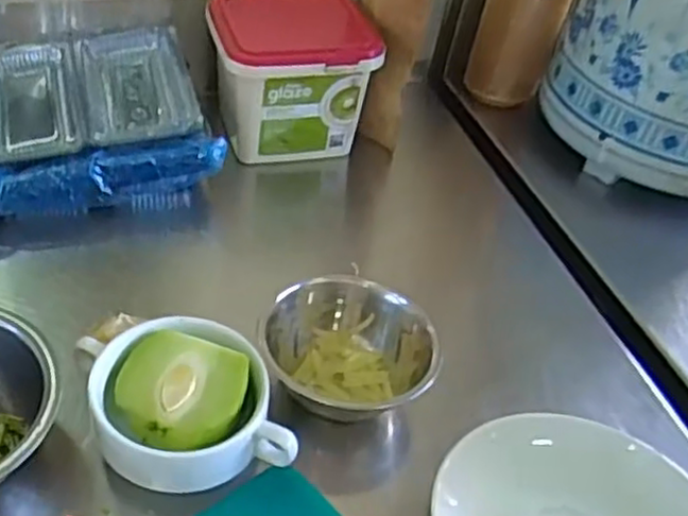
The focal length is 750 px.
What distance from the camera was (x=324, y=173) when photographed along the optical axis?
0.70 m

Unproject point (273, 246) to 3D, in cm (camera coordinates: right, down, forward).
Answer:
(-7.1, -0.9, 71.9)

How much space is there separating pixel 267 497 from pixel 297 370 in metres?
0.11

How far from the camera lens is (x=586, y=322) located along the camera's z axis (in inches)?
22.26

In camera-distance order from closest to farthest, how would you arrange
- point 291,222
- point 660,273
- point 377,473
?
point 377,473 < point 660,273 < point 291,222

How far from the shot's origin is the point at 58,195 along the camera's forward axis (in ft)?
1.84

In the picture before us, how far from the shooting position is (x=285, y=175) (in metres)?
0.69

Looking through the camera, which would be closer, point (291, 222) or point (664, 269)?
point (664, 269)

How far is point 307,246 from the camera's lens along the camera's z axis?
738 millimetres

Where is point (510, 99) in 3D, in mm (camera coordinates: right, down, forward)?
(157, -154, 796)

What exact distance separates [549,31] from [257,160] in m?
0.30

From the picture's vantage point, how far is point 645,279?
2.093ft

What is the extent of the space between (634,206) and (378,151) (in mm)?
223

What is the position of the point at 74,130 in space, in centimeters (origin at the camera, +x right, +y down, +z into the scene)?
(-21.9, -10.3, 58.8)

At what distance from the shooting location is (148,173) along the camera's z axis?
0.58 meters

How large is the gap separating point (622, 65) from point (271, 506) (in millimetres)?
460

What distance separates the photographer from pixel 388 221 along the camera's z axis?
92.1cm

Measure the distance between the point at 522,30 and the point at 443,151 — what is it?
15.6 cm

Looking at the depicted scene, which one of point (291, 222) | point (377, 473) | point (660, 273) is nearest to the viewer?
point (377, 473)

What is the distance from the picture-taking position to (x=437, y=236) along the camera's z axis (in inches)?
35.56

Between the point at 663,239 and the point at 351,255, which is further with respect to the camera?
the point at 351,255

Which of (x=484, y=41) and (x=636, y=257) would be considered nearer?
(x=636, y=257)

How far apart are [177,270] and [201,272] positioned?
2.2 cm
